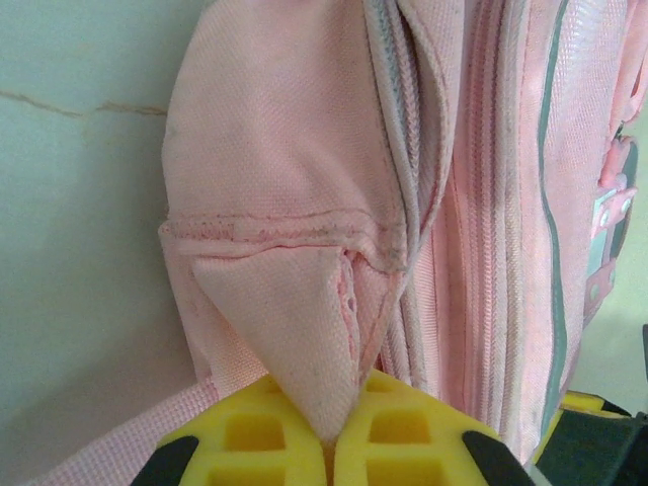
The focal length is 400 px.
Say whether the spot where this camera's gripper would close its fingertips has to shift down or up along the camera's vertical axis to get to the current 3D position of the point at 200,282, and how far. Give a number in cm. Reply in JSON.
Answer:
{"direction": "up", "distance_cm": 2.6}

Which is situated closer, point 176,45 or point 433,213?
point 433,213

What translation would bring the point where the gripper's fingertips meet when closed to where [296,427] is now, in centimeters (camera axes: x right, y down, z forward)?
(-0.7, -0.3, -2.6)

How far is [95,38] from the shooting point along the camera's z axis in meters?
0.095

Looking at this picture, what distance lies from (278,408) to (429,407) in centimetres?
2.7

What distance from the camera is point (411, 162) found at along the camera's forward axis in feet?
0.259

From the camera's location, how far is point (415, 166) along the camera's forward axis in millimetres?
80

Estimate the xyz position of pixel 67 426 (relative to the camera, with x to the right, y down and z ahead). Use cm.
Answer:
(-6.6, 4.7, 10.0)

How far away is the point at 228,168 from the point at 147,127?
4.2cm

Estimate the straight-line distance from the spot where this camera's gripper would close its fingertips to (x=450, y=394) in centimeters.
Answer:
5.7

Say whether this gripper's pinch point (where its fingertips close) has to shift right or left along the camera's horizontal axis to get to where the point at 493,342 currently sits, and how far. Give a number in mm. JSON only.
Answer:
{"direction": "right", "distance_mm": 50}

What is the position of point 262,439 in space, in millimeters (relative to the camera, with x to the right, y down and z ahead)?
(-11, 35, 70)

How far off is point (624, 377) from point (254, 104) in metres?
0.722

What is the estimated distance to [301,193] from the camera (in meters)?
0.078

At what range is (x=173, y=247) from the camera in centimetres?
8.8

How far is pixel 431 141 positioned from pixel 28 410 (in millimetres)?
111

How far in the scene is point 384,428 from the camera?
2.79 inches

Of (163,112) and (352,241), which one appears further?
(163,112)

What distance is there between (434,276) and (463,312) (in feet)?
0.048

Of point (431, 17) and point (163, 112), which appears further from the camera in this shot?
point (163, 112)

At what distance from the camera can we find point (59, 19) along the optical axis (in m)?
0.089

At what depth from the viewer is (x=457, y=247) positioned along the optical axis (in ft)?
0.379

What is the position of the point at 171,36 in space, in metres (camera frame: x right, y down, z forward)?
(-0.042, -0.056, 0.109)

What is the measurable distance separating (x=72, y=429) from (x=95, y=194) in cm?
6.1

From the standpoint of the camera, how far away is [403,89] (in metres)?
0.077
